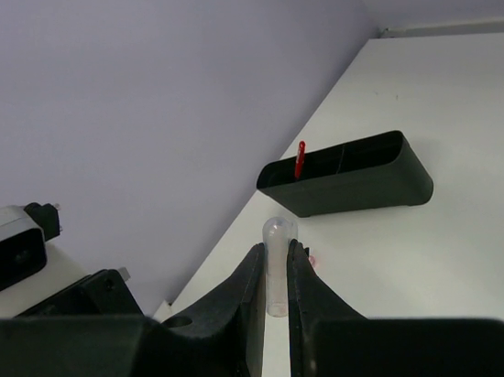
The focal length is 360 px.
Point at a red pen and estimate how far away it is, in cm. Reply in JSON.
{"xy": [302, 144], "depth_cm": 48.8}
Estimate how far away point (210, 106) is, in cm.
65.5
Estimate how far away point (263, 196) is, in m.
0.71
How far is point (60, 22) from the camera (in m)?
0.51
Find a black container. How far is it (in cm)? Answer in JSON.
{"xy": [376, 171], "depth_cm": 41.8}
